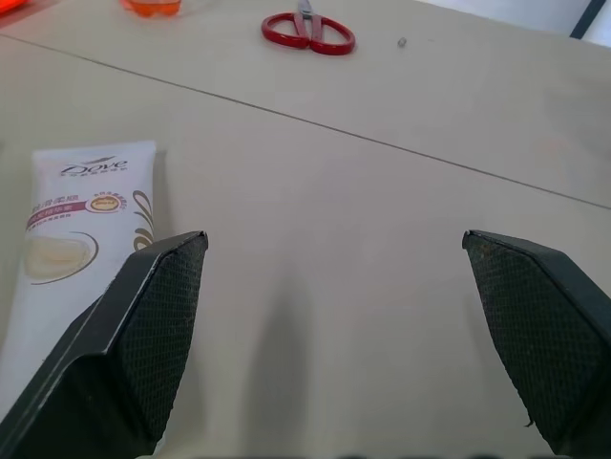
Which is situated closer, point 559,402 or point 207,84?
point 559,402

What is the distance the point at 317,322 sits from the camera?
0.499 ft

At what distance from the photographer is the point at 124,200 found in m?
0.17

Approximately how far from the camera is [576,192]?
0.808ft

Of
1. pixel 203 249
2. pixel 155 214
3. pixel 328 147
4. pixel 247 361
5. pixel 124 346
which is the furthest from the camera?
pixel 328 147

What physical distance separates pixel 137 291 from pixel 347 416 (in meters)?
0.10

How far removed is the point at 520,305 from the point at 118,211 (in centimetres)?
15.0

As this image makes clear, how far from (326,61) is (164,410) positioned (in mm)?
343

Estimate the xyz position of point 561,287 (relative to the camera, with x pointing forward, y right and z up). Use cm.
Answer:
(6.5, 4.5, -1.0)

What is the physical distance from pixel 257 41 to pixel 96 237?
0.945ft

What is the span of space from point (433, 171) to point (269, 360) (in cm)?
16.4

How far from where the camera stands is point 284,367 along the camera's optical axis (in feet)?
0.45

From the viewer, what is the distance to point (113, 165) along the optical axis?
0.618 feet

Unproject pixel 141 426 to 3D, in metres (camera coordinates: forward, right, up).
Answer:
(0.064, -0.027, -0.033)

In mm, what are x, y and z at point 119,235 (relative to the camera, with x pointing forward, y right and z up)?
(151, -73, -2)

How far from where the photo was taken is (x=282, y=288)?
162 mm

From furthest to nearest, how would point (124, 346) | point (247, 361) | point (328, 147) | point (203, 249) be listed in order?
point (328, 147) > point (247, 361) > point (203, 249) > point (124, 346)

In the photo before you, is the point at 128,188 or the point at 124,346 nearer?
the point at 124,346

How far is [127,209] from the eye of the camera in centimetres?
16.3

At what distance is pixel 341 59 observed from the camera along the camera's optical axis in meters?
0.36

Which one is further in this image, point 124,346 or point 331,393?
point 331,393

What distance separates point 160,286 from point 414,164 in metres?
0.21

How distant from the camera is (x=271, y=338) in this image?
0.477 feet
